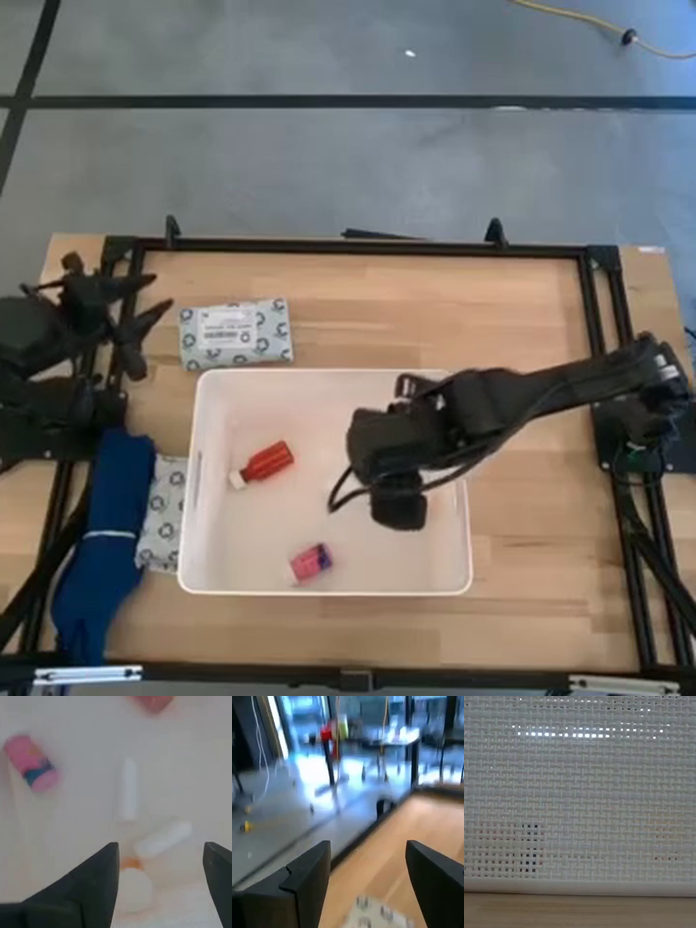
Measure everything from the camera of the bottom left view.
Estimate the pink vial at (30,763)'s real width, not how big it looks in the image.
A) 1 centimeter B) 2 centimeters C) 4 centimeters D) 6 centimeters
Answer: C
Say the depth of the pink vial at (30,763).
A) 17 centimeters B) 27 centimeters C) 10 centimeters
Answer: B
How long is it, the pink vial at (30,763)?
A) 3 centimeters B) 16 centimeters C) 7 centimeters D) 33 centimeters
Answer: C
